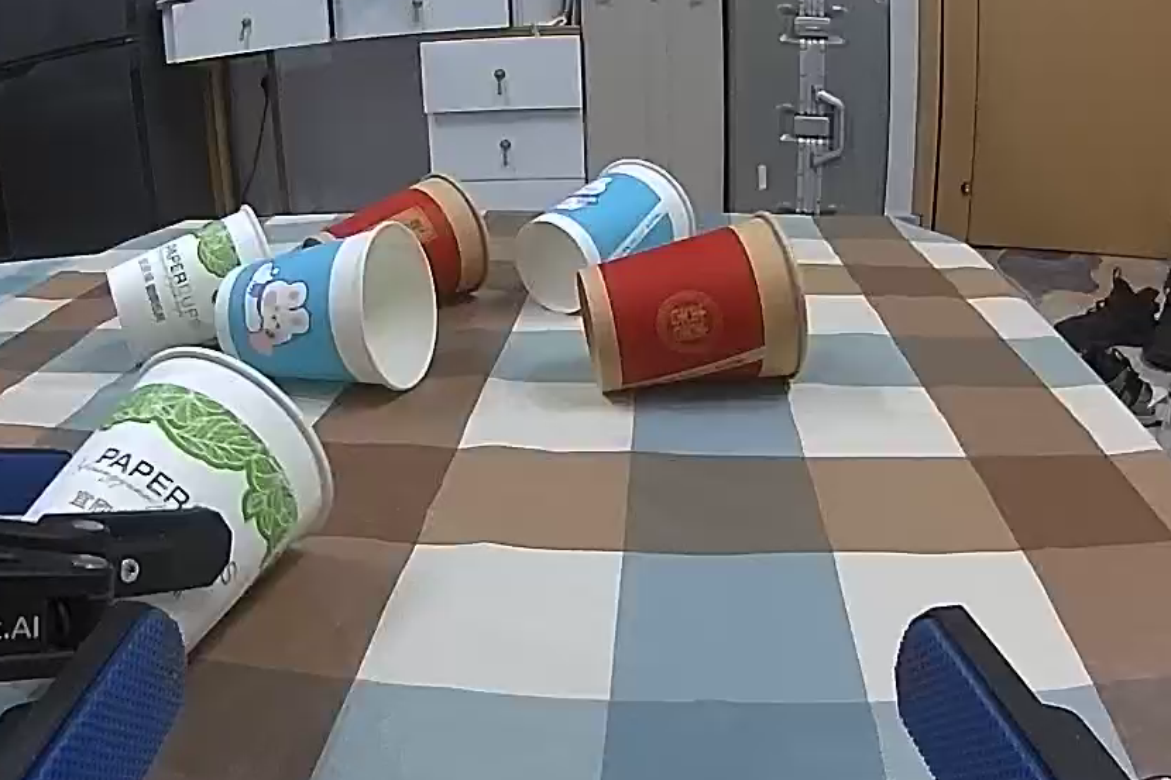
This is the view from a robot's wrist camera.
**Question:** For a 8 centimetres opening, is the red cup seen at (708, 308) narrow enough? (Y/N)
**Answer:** Y

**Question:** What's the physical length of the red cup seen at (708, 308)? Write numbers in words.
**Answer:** Nine centimetres

